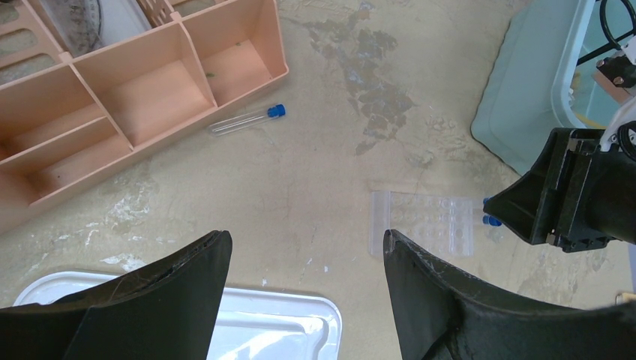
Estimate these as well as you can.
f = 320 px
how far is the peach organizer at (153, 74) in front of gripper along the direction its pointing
Estimated 18.4 centimeters.

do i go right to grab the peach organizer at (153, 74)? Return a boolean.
False

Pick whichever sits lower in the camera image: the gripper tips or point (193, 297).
In the camera image, point (193, 297) appears lower than the gripper tips.

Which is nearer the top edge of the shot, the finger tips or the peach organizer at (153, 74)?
The peach organizer at (153, 74) is closer to the top edge than the finger tips.

